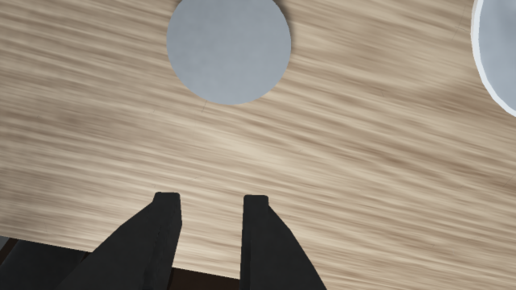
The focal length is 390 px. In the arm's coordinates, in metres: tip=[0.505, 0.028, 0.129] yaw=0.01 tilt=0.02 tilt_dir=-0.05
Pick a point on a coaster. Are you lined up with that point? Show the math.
Coaster: at (228, 47)
Where the gripper would land: (233, 40)
Offset right in the image ≈ -0.003 m
Offset up in the image ≈ -0.005 m
Image right, in the arm's axes = (cos(yaw), sin(yaw)) = (cos(0.01), sin(0.01)) = (1.000, 0.010)
Image up, in the arm's axes = (-sin(yaw), cos(yaw)) = (-0.010, 1.000)
Move = offset right × image right + offset up × image up = -0.003 × (1.000, 0.010) + (-0.005) × (-0.010, 1.000) = (-0.003, -0.005) m
New position = tip + move = (0.505, 0.028) + (-0.003, -0.005) = (0.502, 0.023) m
Length of the move = √((-0.003)² + (-0.005)²) = 0.006 m
Lined up (within 0.02 m)? 0.006 < 0.02, so yes
